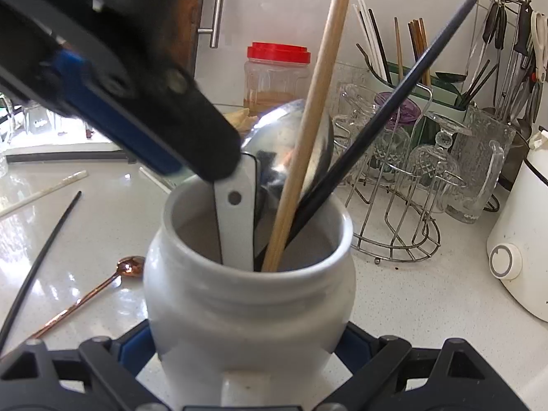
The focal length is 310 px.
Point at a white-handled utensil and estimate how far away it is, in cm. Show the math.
Pixel: (236, 213)
Edge pixels: (216, 210), (254, 212)
Size in pixels = √((254 − 216)² + (212 − 210)²) = 38 px
Real size ≈ 1.2 cm
Depth = focal length × real size / size in pixels = 310 × 1.2 / 38 = 9.8 cm
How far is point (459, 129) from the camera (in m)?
0.255
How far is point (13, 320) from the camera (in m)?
0.192
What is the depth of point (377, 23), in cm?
35.5
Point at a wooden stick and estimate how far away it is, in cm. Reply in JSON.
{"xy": [300, 159], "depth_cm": 8.5}
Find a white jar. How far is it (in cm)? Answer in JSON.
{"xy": [250, 283], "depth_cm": 7.3}
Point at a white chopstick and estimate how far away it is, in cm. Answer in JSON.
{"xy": [7, 211], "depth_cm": 29.5}
